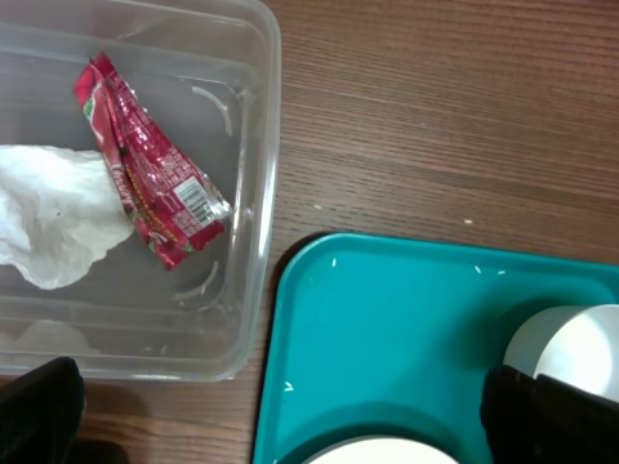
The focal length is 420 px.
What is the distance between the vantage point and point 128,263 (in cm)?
28.5

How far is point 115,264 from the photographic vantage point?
28.4cm

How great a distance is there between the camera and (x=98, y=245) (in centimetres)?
26.5

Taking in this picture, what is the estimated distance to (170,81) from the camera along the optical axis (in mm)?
284

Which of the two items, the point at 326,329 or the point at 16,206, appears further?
the point at 326,329

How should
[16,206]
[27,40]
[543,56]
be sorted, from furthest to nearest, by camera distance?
[543,56]
[27,40]
[16,206]

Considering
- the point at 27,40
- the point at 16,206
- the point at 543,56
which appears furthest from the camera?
the point at 543,56

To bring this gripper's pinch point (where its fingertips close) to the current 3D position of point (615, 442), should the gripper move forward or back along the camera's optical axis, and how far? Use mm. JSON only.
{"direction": "back", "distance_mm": 31}

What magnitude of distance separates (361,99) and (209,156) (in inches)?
4.71

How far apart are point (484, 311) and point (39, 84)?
36.3 cm

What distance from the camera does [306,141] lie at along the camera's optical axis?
307 mm

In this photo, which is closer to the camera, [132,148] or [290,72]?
[132,148]

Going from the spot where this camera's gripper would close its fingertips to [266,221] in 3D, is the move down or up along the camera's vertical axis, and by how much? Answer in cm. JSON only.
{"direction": "up", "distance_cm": 3.9}

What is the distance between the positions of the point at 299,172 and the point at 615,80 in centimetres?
27.0

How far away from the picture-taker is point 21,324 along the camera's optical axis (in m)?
0.27

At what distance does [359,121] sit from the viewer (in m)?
0.31

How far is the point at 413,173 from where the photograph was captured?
32.4cm

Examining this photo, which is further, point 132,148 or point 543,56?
point 543,56

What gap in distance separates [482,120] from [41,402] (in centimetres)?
33.7

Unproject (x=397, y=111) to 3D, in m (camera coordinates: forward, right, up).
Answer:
(0.319, 0.066, 0.091)

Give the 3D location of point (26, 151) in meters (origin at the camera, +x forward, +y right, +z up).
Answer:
(0.237, -0.168, 0.048)

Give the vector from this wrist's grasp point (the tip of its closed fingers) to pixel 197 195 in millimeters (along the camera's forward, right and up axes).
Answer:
(185, -69, 59)

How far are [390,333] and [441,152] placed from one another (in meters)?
0.14

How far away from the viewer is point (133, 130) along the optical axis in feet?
0.85

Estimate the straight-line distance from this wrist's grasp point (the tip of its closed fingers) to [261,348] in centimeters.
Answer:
22.1

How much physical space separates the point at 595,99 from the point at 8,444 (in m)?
0.42

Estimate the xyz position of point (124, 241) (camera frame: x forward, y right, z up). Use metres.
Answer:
(0.283, -0.129, -0.007)
